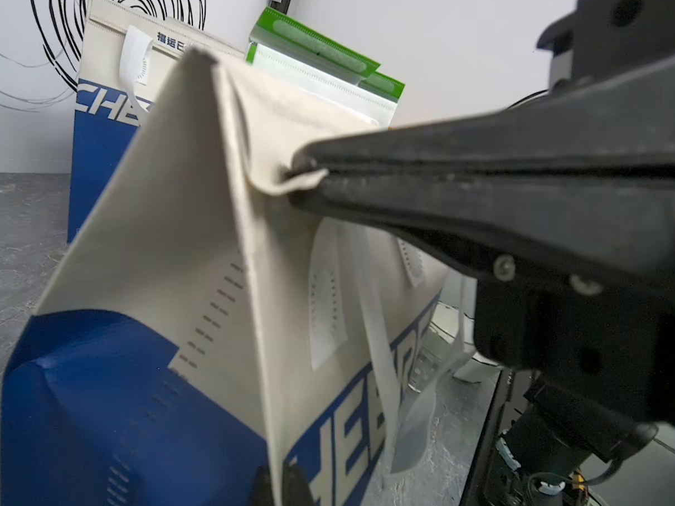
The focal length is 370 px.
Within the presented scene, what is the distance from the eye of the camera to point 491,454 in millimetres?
437

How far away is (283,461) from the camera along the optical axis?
8.5cm

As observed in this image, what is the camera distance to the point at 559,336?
0.394ft

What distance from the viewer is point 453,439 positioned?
0.442 metres

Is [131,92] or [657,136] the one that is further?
[131,92]

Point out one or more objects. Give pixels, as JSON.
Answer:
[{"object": "bag", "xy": [151, 254]}]

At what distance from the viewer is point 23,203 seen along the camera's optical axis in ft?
1.471

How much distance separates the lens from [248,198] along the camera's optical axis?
72 millimetres

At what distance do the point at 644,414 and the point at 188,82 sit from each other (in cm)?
12.6

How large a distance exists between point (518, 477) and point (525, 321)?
1.259ft

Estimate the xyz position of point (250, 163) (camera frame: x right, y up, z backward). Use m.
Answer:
(-0.017, 0.016, -0.071)

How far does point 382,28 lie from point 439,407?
2.176 feet

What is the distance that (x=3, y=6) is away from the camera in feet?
1.501

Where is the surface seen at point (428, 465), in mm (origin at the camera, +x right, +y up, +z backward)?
(89, -203, -391)

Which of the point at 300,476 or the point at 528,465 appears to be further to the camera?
the point at 528,465

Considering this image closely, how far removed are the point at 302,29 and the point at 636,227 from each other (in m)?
0.297

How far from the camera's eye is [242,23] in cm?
81.9

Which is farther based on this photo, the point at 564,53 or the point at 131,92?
the point at 131,92
